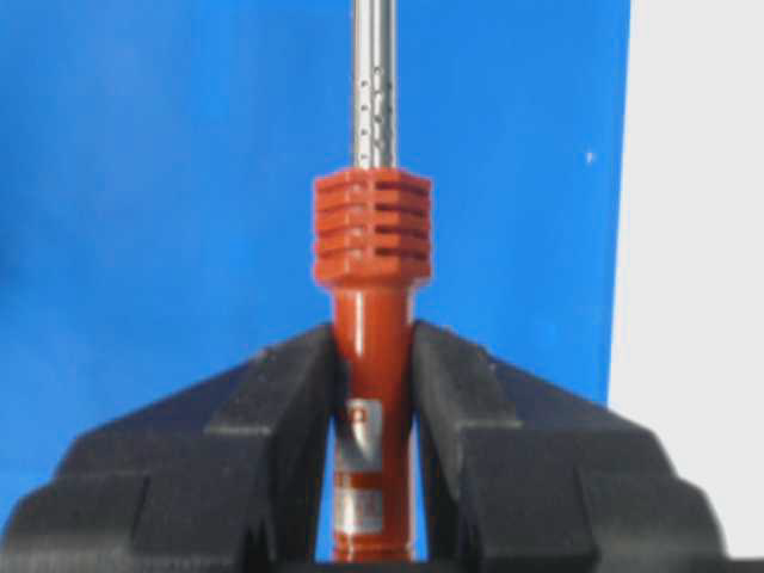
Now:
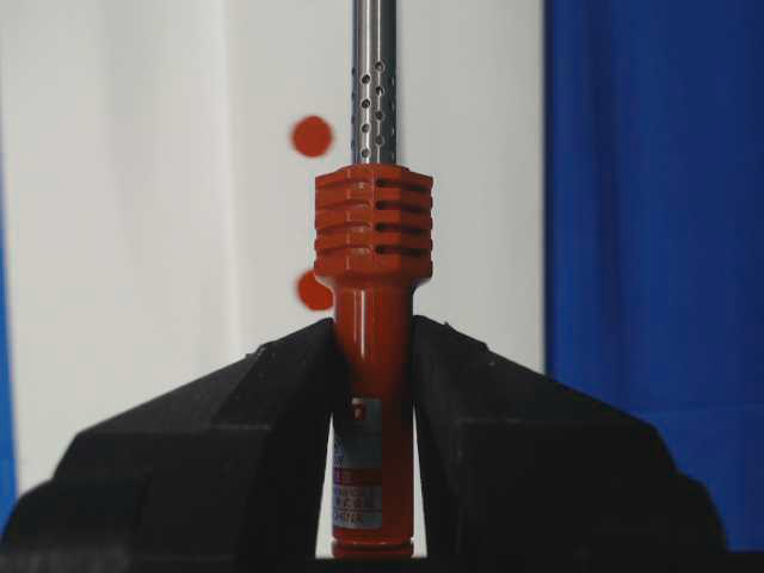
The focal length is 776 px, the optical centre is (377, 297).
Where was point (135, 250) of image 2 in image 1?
[723, 286]
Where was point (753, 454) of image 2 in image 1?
out of view
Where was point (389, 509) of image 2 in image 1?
moved
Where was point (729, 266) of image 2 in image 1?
out of view
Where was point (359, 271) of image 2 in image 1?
moved
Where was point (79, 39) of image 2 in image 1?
[694, 82]
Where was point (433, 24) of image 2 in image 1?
out of view
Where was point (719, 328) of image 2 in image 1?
out of view
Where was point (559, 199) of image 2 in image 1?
out of view
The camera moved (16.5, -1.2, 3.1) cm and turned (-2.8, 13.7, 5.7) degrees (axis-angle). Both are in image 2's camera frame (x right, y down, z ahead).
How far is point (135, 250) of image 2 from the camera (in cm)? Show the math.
Match in image 1: (723, 286)
Lens distortion: small
With the camera's turn undone = (723, 286) rotated by (2.8, -13.7, -5.7) degrees = (515, 227)
Disparity in x = 515 - 135 = 380 px
Pixels from centre = 515 - 377 = 138 px
Depth = (focal length * move right - pixels from centre * move ahead) / disparity = (776 * 16.5 - 138 * 3.1) / 380 = (12804 - 427.8) / 380 = 12376.2 / 380 = 32.6 cm
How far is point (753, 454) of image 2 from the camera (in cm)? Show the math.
Match in image 1: out of view, so can't triangulate
Depth ~ 38.7 cm
